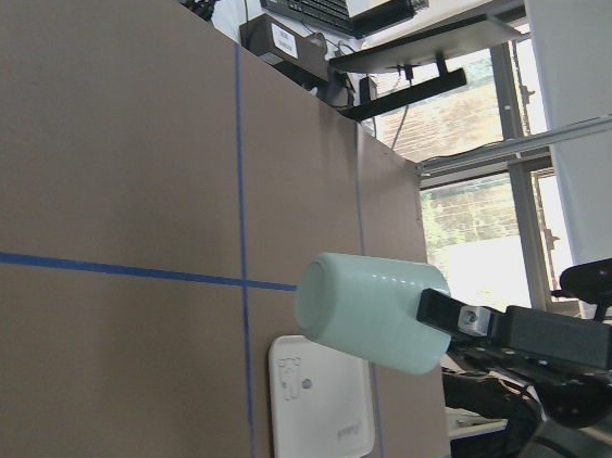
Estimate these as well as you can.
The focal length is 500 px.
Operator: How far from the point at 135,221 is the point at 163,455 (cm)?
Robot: 27.6 centimeters
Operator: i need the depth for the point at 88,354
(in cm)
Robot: 52.4 centimeters
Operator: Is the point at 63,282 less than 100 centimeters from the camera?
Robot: yes
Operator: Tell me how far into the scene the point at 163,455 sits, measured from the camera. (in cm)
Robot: 57.8 centimeters
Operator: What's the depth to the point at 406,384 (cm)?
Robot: 115.9 centimeters
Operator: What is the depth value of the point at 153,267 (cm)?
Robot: 61.5 centimeters
